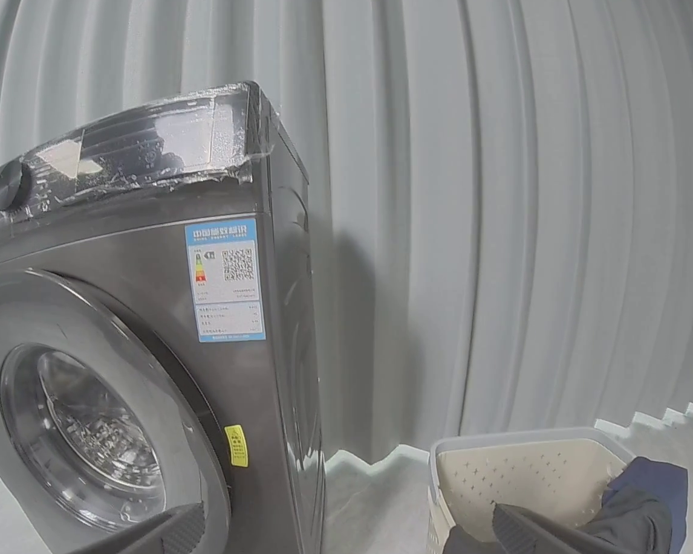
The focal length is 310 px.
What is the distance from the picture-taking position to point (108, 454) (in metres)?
0.400

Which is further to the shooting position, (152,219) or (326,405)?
(326,405)

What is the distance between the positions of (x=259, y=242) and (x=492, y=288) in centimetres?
77.8

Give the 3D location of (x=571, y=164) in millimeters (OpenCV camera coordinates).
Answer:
(652, -361, 815)

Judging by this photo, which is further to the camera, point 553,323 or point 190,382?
point 553,323

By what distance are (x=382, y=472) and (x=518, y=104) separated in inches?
45.42

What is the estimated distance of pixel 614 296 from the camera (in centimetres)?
85.2

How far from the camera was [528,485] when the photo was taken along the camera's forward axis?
1.611 ft

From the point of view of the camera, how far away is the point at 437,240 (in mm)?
847

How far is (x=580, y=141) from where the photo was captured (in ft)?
2.600

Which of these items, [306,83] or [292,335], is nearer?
[292,335]

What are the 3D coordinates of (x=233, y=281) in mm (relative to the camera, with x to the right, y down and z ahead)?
(-101, 2, 277)

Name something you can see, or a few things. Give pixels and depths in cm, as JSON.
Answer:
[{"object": "basket", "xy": [517, 471], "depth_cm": 49.0}]

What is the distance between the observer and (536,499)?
1.615 feet

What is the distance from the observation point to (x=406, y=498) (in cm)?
73.1

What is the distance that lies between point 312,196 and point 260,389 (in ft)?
1.968

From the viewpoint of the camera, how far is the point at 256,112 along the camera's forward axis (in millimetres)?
268

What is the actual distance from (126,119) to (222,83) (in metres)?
0.602
